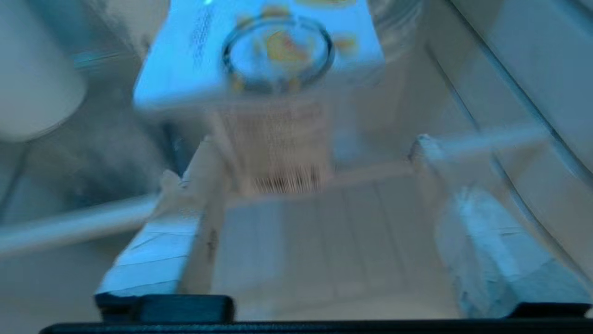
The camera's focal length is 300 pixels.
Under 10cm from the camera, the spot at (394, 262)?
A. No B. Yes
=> A
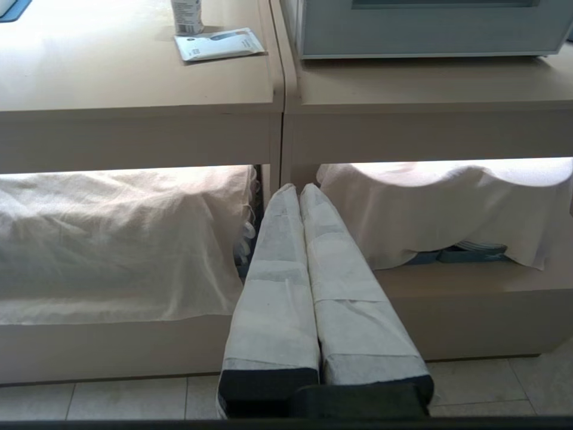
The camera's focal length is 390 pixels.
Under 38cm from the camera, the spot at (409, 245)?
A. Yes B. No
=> B
